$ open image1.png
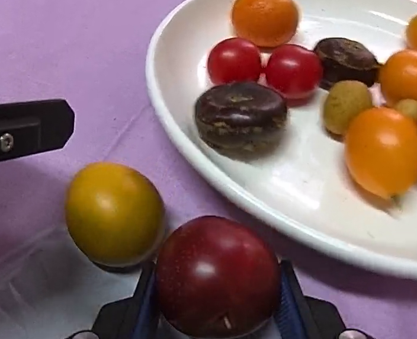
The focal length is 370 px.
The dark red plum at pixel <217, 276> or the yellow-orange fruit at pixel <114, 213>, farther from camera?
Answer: yellow-orange fruit
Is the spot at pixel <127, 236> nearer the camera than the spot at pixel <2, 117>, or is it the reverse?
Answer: spot at pixel <2, 117>
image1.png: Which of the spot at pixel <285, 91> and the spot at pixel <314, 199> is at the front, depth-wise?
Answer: spot at pixel <314, 199>
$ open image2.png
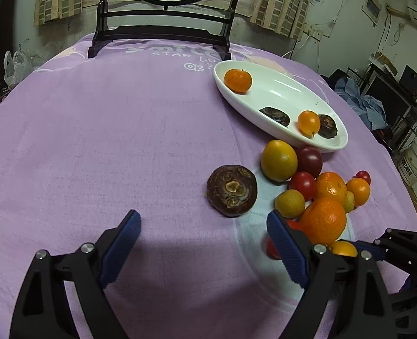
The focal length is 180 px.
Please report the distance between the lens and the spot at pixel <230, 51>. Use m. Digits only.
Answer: 0.455
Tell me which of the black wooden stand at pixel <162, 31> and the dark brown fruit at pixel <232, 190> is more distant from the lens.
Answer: black wooden stand
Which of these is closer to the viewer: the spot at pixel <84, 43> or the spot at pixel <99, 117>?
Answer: spot at pixel <99, 117>
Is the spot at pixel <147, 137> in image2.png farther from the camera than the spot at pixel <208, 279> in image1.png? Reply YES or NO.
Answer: YES
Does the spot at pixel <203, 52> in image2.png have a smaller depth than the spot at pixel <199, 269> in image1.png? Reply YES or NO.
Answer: NO
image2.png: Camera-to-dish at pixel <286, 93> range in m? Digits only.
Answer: 0.324
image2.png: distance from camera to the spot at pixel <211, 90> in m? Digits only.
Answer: 0.258
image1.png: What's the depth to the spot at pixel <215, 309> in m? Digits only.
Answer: 0.095
